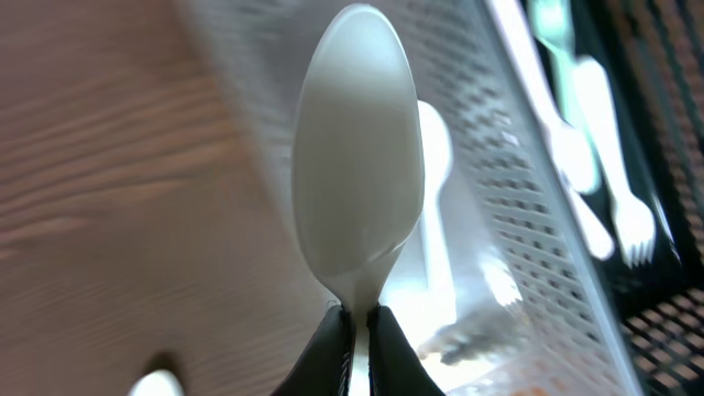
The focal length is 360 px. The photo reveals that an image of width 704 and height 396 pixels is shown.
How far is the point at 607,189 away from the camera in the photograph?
0.261 m

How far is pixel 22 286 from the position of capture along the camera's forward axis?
263 millimetres

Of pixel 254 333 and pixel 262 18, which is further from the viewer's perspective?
pixel 254 333

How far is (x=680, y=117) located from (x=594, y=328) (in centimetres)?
15.3

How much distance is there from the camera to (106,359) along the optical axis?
0.270 metres

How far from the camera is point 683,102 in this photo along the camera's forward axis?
22.3 cm

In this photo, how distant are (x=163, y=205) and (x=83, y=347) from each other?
12.7 cm

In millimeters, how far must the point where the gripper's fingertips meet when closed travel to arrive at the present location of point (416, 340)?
201

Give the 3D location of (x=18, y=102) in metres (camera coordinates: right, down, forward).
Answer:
(-0.240, -0.068, 0.252)

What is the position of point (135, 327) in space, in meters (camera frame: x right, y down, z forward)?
(-0.167, 0.098, 0.269)

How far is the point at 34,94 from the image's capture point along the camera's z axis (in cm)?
25.2

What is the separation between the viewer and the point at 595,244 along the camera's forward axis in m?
0.264

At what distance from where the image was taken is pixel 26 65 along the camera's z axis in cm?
25.0

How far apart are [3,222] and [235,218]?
169mm

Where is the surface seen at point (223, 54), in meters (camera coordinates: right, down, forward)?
(-0.094, -0.103, 0.254)

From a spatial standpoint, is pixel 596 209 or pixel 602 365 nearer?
pixel 602 365

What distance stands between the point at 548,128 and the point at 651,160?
82mm

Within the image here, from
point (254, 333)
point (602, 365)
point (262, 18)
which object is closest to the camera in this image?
point (602, 365)

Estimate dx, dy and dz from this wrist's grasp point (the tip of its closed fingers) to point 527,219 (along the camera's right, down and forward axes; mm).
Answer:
(102, -21, 113)

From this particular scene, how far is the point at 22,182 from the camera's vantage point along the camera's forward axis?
0.842 feet

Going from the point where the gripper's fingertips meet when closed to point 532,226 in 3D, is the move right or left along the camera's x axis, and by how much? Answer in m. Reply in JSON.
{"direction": "right", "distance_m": 0.103}

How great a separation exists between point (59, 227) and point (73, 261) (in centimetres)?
2.7

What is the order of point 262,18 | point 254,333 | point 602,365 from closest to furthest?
point 602,365
point 262,18
point 254,333

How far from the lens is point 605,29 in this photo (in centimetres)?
24.2

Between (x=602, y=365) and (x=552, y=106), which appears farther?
(x=552, y=106)

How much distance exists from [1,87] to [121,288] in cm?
16.5

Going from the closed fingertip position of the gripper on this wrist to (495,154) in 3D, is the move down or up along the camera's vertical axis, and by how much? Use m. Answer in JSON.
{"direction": "up", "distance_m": 0.060}
